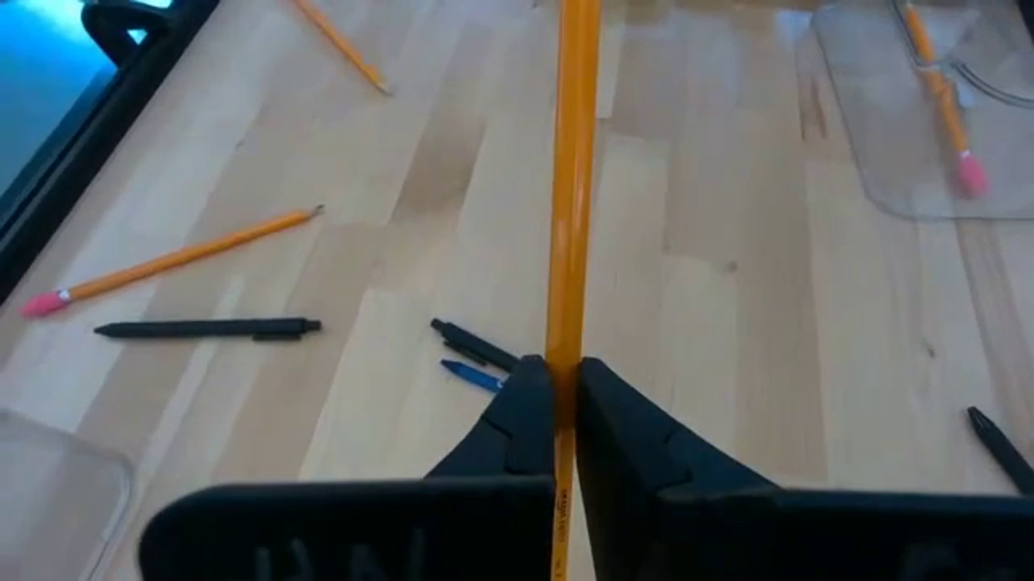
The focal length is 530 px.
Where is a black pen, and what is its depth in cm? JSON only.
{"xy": [267, 330], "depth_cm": 32.3}
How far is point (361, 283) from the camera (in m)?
0.343
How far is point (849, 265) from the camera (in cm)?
33.4
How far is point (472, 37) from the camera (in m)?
0.454
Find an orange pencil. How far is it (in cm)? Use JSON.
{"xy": [44, 304], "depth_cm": 34.2}
